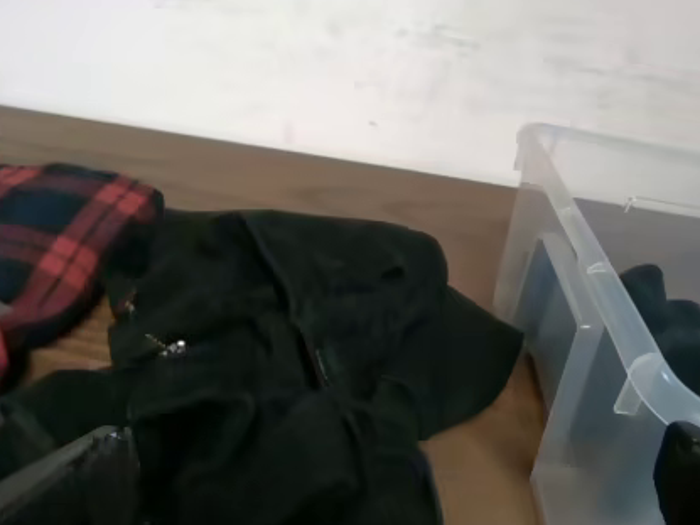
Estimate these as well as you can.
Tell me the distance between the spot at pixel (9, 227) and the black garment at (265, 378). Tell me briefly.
It's about 204 millimeters.
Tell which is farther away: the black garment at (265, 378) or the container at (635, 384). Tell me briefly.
The black garment, by depth.
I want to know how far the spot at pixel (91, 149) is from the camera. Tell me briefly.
I'd estimate 531 millimeters.
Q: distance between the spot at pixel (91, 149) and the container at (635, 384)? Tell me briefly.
Just about 513 millimeters.
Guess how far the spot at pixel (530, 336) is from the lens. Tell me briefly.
It's about 349 millimeters away.
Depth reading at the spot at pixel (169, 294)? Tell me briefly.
The depth is 278 millimeters.
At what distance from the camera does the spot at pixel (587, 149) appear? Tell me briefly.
I'd say 366 millimeters.
